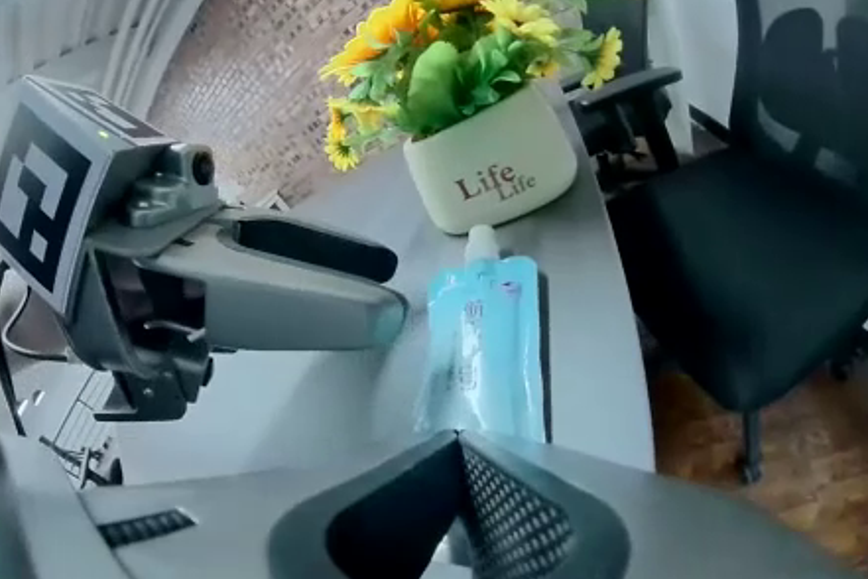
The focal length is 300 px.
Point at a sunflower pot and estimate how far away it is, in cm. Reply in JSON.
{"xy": [495, 178], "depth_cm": 19.1}
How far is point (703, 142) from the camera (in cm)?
120.4
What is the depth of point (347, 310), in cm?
10.9
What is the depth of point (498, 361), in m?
0.131
